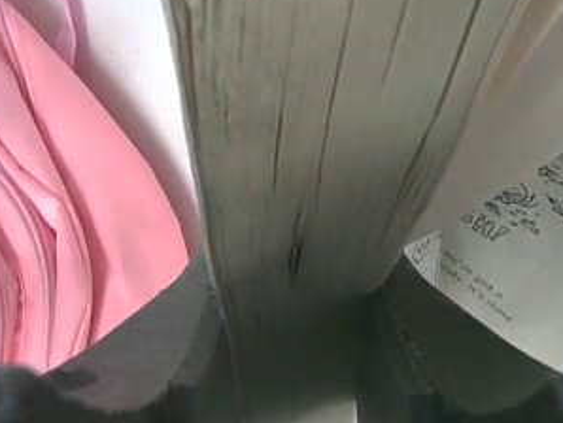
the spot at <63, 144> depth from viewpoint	35.7cm
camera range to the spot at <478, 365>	7.7cm
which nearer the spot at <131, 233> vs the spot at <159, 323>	the spot at <159, 323>
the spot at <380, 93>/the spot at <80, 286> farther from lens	the spot at <80, 286>
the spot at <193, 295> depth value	10.4cm
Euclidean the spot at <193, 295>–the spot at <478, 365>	4.2cm
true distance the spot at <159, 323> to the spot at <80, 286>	25.2cm
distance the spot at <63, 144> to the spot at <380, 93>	30.5cm
